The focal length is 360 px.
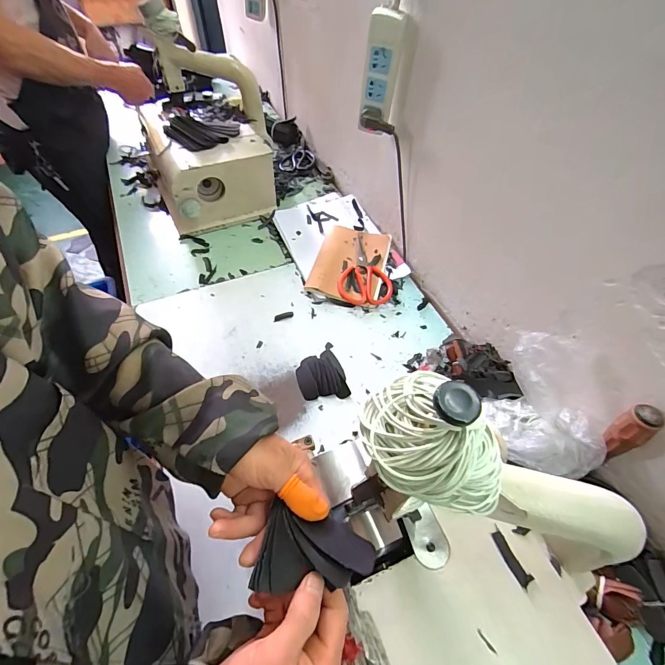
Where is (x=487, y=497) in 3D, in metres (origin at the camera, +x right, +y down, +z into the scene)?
(0.092, 0.098, 0.214)

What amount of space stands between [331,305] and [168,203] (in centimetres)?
52.3

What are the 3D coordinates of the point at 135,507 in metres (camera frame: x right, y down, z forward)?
(-0.169, 0.150, 0.307)

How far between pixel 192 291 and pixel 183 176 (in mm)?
231

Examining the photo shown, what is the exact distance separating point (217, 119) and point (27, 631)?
905 millimetres

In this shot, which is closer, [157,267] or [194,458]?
[194,458]

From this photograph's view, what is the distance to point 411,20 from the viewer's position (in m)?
0.52

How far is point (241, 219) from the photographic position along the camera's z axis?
82.4 centimetres

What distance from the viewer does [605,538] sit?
0.26 m

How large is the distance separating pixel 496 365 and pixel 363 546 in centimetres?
40.6

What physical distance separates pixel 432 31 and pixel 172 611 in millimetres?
707

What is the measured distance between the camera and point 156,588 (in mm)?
287

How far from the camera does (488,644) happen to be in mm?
295

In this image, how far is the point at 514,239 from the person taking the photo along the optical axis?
1.765ft

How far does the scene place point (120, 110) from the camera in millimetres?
1087

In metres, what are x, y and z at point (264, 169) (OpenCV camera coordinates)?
(-0.147, -0.351, 0.774)

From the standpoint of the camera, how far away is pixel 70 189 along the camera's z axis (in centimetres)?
91.3

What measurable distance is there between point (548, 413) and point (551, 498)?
203 millimetres

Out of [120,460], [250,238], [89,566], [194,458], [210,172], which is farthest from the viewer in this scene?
[250,238]

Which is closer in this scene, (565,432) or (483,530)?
(483,530)

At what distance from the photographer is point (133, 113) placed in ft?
3.62

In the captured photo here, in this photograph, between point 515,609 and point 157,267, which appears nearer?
point 515,609

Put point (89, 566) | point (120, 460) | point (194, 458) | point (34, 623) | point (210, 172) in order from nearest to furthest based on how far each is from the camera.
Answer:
point (34, 623) < point (89, 566) < point (194, 458) < point (120, 460) < point (210, 172)
